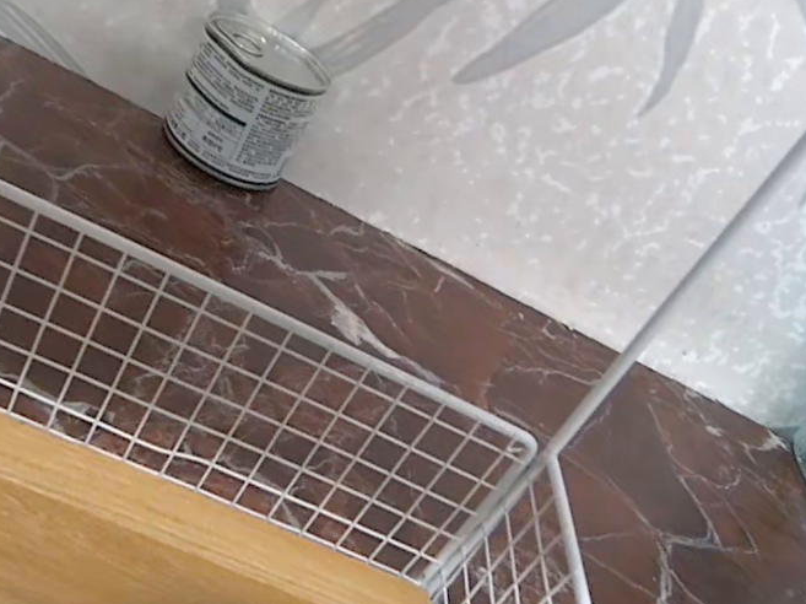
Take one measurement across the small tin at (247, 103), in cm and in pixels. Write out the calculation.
Actual span ~ 6.7 cm
Edge pixels: (187, 72), (301, 132)
Span in pixels = sqrt((301 - 187)**2 + (132 - 72)**2) = 129 px
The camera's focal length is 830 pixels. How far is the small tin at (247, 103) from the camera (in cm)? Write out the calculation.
Distance from the camera = focal length * actual span / span in pixels = 830 * 6.7 / 129 = 43.1 cm
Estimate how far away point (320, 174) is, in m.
0.526
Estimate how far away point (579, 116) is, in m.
0.510
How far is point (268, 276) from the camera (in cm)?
40.9
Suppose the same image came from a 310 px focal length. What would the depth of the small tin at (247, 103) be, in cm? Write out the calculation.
Distance from the camera = focal length * actual span / span in pixels = 310 * 6.7 / 129 = 16.1 cm
